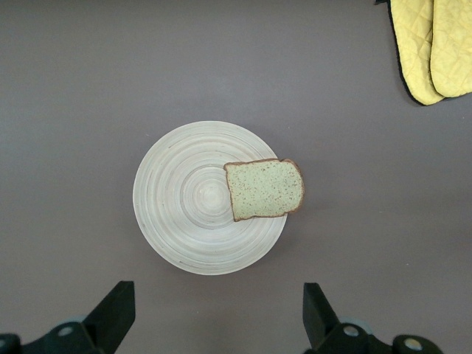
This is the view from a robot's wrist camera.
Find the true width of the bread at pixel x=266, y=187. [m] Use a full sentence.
The real-world width of the bread at pixel x=266, y=187 is close to 0.137 metres.
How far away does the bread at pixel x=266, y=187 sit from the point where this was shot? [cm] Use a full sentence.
Looking through the camera, the bread at pixel x=266, y=187 is about 52.9 centimetres away.
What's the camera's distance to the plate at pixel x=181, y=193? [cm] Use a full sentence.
The plate at pixel x=181, y=193 lies at roughly 57.1 centimetres from the camera.
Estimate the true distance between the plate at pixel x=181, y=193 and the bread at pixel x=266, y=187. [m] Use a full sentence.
Measured in 3D, the distance from the plate at pixel x=181, y=193 to the bread at pixel x=266, y=187 is 0.172 metres.
